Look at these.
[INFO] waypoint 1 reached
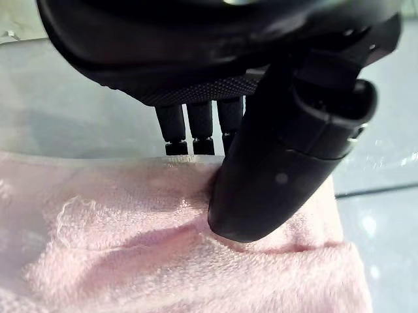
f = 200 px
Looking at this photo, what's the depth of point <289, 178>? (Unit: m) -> The depth is 0.062 m.
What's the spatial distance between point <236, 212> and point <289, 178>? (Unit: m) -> Somewhere around 0.027 m.
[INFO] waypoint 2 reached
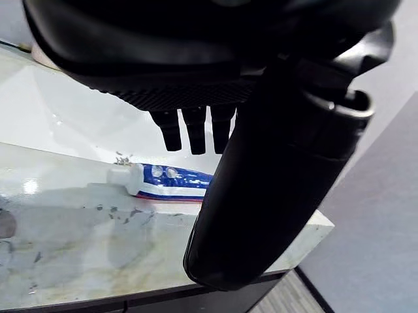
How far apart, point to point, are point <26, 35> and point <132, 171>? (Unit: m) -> 0.516 m or so.
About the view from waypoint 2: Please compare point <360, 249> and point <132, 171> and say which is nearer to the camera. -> Point <132, 171>, it seems.
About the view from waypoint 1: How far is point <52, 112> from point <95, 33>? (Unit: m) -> Just about 0.261 m.
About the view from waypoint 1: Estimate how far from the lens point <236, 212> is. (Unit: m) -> Looks like 0.079 m.
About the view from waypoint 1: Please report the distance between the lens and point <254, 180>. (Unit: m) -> I'd say 0.067 m.
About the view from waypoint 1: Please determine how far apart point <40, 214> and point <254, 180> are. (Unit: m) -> Close to 0.163 m.
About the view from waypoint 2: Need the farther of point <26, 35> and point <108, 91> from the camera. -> Point <26, 35> is the more distant one.
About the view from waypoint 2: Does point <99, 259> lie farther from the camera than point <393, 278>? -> no
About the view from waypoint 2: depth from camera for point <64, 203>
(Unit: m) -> Point <64, 203> sits about 0.174 m away.
